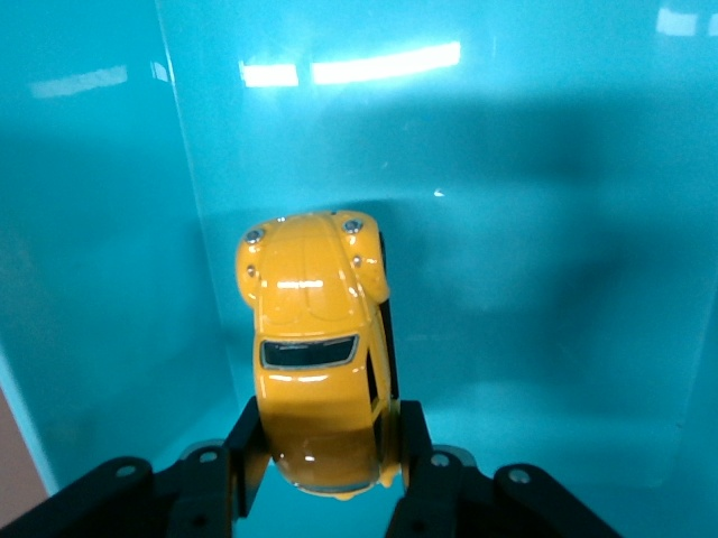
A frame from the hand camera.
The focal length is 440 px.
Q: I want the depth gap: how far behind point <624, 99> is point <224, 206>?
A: 37 mm
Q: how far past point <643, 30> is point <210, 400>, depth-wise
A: 58 mm
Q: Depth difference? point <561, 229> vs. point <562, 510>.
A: 82 mm
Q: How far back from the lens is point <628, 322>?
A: 186 mm
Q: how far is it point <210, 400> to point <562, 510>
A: 162 mm
